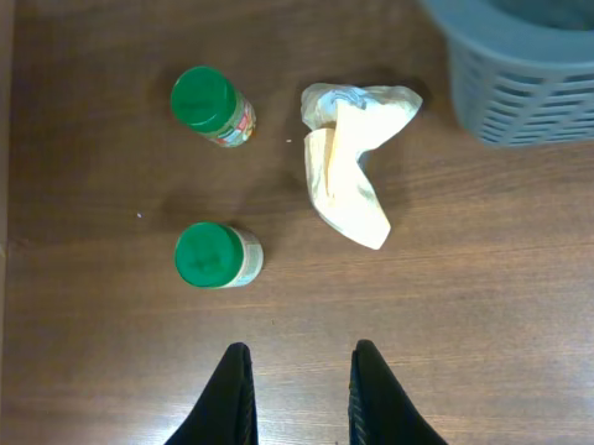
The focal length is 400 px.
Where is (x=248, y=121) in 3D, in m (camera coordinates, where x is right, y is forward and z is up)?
(-0.056, 0.473, 0.117)

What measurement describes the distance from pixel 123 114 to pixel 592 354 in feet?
2.04

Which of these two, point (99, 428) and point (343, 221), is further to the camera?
point (99, 428)

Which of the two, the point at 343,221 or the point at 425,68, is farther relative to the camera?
the point at 425,68

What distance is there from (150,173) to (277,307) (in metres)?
0.25

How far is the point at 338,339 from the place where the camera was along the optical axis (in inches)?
17.23

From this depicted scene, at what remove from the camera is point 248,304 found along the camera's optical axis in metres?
0.47

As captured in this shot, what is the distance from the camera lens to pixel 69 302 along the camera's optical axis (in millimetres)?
553

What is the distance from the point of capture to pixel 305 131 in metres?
0.48

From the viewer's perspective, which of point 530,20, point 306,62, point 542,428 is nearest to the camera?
point 542,428

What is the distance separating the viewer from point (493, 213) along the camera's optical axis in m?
0.41

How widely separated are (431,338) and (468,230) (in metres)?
0.12

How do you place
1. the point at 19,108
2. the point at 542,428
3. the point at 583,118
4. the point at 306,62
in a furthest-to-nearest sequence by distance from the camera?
the point at 19,108 → the point at 306,62 → the point at 542,428 → the point at 583,118

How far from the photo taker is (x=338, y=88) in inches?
16.26

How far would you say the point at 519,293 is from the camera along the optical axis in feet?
1.27

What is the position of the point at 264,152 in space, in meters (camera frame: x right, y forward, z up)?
(-0.039, 0.494, 0.085)

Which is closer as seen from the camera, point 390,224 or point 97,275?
point 390,224

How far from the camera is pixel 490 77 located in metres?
0.21

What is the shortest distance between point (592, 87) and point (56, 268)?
62.3cm

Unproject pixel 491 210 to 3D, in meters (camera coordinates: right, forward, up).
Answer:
(0.204, 0.405, 0.012)

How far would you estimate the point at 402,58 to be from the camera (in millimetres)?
456

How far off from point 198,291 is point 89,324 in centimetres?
16.3

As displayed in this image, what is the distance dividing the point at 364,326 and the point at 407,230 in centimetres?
11.5
